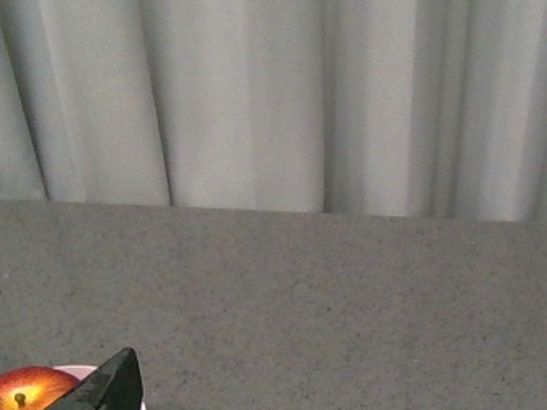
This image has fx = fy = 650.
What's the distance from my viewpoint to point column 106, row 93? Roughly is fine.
68 cm
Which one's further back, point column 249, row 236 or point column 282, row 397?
point column 249, row 236
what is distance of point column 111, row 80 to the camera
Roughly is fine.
67 cm
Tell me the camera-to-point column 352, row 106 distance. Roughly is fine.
69 cm
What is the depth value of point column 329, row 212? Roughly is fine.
77 cm
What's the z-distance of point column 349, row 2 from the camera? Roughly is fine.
64 cm
